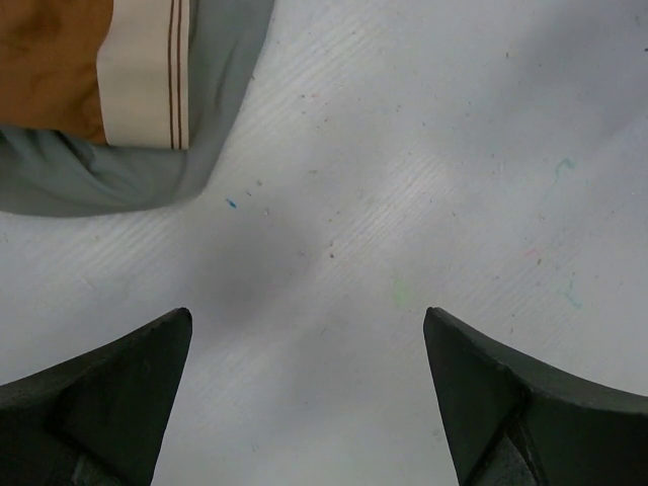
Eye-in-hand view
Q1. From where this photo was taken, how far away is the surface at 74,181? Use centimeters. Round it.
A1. 19

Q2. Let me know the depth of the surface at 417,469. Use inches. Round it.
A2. 11

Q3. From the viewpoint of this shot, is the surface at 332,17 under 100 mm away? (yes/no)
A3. No.

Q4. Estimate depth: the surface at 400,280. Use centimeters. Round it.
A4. 24

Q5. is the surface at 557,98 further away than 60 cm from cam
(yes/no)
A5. No.

